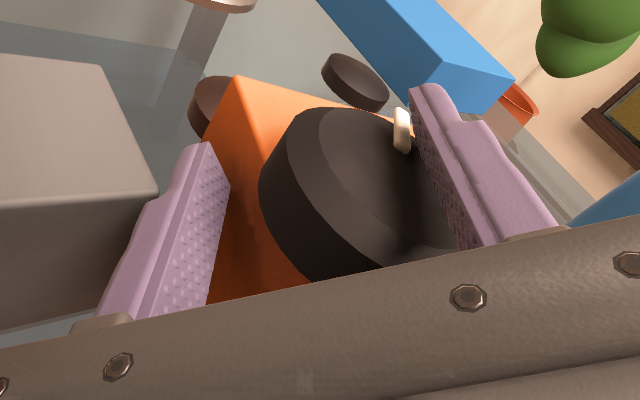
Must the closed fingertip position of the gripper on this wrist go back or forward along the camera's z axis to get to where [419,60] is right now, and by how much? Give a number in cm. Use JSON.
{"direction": "forward", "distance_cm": 30.0}

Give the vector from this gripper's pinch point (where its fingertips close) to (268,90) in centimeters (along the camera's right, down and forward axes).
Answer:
(-1.8, -2.2, 2.3)

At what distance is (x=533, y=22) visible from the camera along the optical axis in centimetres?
229.8

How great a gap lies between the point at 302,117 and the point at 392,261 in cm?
5.1

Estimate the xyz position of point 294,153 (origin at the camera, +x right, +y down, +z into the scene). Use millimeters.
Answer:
(-7, -12, 119)

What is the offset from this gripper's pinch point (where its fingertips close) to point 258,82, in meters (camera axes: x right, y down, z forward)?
(-0.022, -0.026, 0.023)

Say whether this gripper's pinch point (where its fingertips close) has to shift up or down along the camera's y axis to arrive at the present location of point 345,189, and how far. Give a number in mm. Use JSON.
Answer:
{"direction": "down", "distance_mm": 17}

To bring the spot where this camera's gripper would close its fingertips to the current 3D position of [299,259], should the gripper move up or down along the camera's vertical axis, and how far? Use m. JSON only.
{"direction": "down", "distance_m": 0.036}

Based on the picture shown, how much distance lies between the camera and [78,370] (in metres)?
0.067

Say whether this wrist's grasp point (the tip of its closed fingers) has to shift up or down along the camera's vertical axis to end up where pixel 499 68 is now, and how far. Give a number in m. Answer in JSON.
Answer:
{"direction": "up", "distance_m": 0.140}

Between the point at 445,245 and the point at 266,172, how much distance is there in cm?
5.4

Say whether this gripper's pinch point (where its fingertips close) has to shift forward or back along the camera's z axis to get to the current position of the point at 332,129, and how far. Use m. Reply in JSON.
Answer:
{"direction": "back", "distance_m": 0.022}

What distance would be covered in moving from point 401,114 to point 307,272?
2.72 inches

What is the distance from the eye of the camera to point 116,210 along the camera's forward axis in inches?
5.03

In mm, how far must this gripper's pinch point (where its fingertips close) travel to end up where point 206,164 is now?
36

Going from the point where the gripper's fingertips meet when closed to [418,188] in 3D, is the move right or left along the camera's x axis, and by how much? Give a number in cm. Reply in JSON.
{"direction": "right", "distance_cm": 3.1}

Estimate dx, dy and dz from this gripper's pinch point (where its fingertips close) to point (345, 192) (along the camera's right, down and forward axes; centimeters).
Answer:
(0.9, 1.8, -4.0)

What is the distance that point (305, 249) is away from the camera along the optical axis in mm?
116

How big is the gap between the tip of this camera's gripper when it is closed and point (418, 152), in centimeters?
3.5

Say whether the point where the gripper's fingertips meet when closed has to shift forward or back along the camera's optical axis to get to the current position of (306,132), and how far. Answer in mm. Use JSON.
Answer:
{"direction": "back", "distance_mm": 27}
